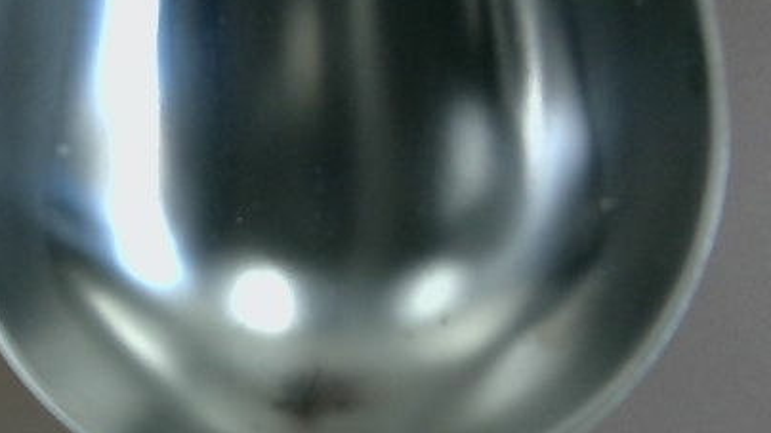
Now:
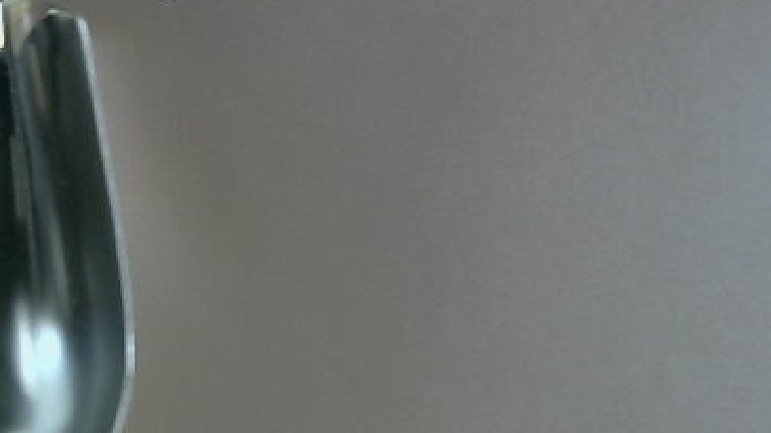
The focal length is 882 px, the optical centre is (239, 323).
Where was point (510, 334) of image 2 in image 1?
out of view
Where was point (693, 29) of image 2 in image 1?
out of view
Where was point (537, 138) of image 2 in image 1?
out of view
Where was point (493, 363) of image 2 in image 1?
out of view
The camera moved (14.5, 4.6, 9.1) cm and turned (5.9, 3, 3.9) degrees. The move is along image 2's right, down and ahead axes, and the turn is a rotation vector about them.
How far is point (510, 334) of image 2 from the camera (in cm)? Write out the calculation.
Same point in image 1: out of view, so can't triangulate
Estimated depth ≈ 24.7 cm
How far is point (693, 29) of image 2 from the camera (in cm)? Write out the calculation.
Same point in image 1: out of view, so can't triangulate
Estimated depth ≈ 24.3 cm
